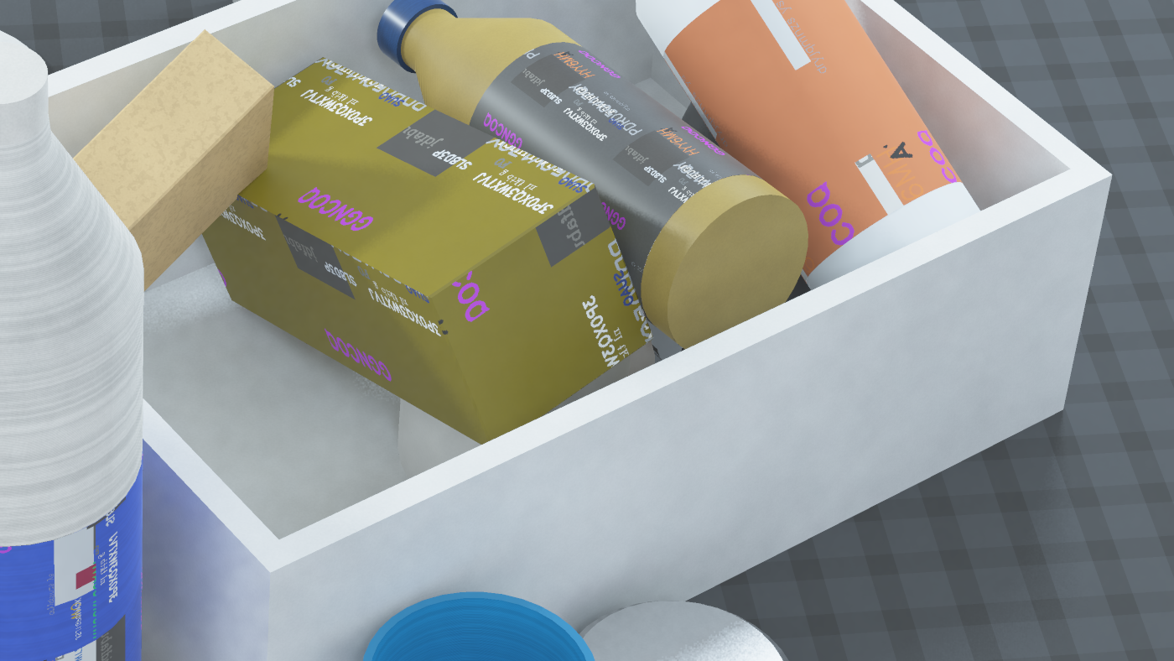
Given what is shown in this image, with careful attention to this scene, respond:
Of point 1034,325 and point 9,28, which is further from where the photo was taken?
point 9,28

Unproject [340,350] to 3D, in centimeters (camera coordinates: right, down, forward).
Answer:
(-9.2, 0.7, 154.6)

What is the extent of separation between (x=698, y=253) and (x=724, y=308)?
3.4 centimetres

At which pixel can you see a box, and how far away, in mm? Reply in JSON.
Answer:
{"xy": [183, 150], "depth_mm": 1471}

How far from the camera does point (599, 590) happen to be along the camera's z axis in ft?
4.901

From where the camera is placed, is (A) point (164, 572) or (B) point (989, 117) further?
(B) point (989, 117)

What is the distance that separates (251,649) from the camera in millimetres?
1397

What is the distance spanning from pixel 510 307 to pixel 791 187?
140 millimetres

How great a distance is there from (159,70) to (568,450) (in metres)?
0.249

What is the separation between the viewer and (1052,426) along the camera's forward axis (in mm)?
1622

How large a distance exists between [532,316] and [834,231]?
0.442 feet

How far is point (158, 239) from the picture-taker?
149.6cm

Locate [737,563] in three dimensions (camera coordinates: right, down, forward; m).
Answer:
(0.056, 0.087, 1.543)

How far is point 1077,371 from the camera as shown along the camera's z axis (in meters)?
1.647

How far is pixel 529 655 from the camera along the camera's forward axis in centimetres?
143.0

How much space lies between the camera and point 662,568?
1512 mm

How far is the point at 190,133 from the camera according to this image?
1.474 metres

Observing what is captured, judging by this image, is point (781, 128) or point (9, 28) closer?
point (781, 128)
